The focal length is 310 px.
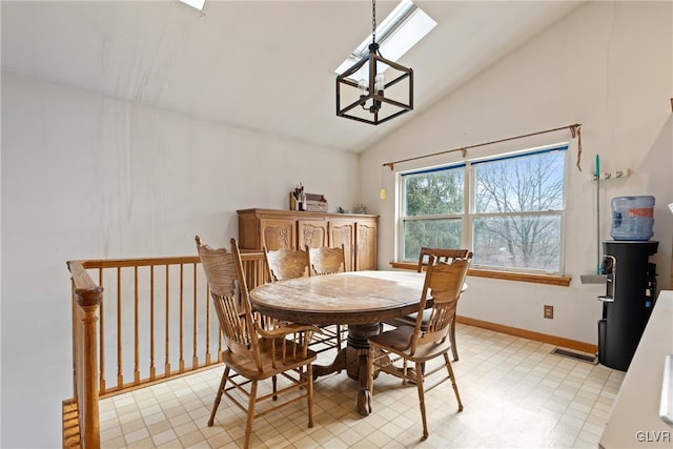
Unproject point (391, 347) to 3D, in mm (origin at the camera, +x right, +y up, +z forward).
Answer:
(331, -738, 1856)

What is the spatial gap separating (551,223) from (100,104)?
4692 millimetres

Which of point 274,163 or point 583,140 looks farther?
point 274,163

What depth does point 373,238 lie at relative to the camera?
192 inches

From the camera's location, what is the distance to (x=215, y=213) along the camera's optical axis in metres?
3.71

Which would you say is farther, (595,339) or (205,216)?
(205,216)

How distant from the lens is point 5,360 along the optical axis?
2.52 m

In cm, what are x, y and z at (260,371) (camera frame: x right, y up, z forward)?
(-40, -77, 161)

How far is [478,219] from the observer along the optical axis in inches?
152

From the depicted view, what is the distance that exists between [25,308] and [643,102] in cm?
554

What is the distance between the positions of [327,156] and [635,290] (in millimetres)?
3788

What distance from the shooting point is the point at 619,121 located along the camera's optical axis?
2779 mm

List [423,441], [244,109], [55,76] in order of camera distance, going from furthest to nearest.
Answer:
[244,109] → [55,76] → [423,441]

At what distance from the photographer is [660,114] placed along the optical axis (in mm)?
2576

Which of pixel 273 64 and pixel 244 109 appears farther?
pixel 244 109

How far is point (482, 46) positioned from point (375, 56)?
2210 millimetres

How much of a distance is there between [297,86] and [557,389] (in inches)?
142

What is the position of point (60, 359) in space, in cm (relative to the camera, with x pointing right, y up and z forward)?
(-246, -120, 276)

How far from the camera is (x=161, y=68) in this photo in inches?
112

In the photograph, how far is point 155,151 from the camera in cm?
329

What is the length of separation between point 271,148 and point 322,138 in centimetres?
79

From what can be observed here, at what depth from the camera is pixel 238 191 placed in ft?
12.8

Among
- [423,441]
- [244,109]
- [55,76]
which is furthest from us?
[244,109]
